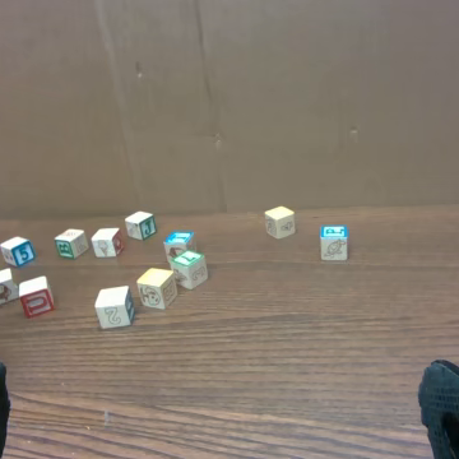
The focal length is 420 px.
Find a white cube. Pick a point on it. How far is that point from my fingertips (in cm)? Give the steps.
Where the fingertips would meet: at (222, 379), depth ≈ 9.5 cm
White cube: at (115, 301), depth ≈ 41.4 cm
Ahead = object depth - fingertip depth = 41.4 - 9.5 = 31.9 cm
Right of the fingertips ≈ -10.8 cm
Down from the fingertips ≈ 3.9 cm
Total distance = sqrt(ahead^2 + right^2 + down^2) = sqrt(31.9^2 + (-10.8)^2 + 3.9^2) = 33.9 cm
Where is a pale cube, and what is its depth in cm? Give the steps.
Location: (157, 281)
Opposite edges: (138, 288), (176, 288)
Apparent size = 176 - 138 = 38 px
Physical size ≈ 4.1 cm
Distance = focal length * physical size / apparent size = 420 * 4.1 / 38 = 45.3 cm
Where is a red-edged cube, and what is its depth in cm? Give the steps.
Location: (36, 292)
Opposite edges: (30, 280), (41, 313)
Apparent size = sqrt((41 - 30)^2 + (313 - 280)^2) = 35 px
Physical size ≈ 3.9 cm
Distance = focal length * physical size / apparent size = 420 * 3.9 / 35 = 46.8 cm
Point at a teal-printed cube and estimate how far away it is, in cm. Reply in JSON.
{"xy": [15, 249], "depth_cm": 57.2}
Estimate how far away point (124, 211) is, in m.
0.709
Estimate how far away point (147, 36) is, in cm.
57.2
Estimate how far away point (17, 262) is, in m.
0.577
